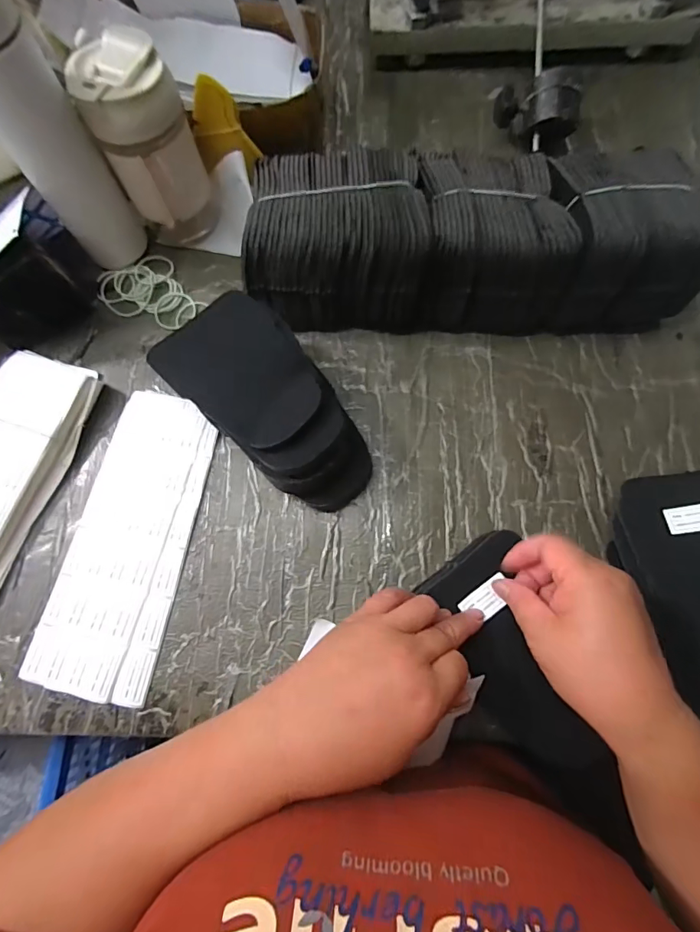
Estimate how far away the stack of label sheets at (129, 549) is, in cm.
40.4
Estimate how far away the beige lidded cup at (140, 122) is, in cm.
42.6
